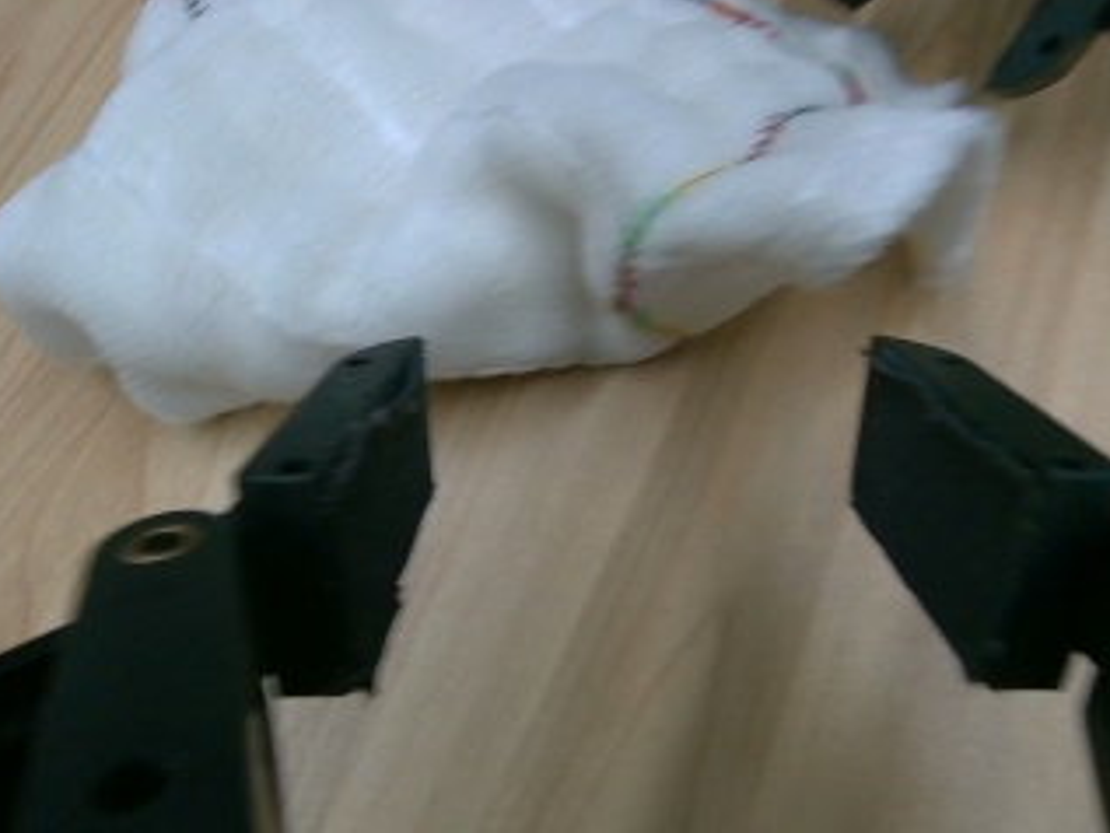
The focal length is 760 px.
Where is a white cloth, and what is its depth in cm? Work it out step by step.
Position in the image: (376, 166)
Endpoints: (8, 206), (978, 206)
Apparent span = 978 - 8 = 970 px
Physical span ≈ 18.6 cm
Depth = focal length · physical span / apparent span = 760 · 18.6 / 970 = 14.6 cm
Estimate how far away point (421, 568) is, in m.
0.14
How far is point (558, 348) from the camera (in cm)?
14.4
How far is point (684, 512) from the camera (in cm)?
14.0
